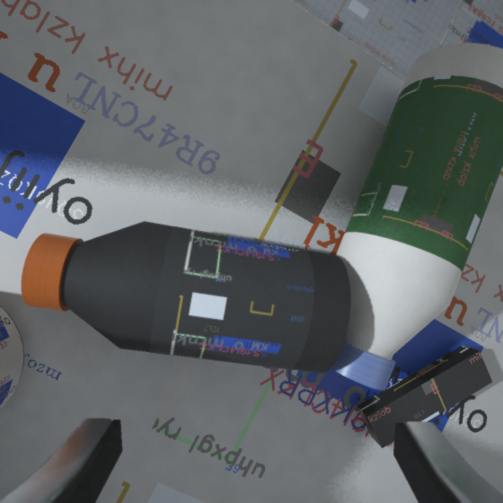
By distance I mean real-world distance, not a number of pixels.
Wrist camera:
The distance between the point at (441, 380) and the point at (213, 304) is 14 cm.
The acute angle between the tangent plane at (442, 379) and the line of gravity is 89°.
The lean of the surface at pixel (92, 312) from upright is 49°.
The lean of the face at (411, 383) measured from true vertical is 1°.
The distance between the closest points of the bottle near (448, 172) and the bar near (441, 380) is 2 cm.
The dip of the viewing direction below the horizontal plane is 81°.
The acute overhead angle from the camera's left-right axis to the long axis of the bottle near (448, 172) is 68°.
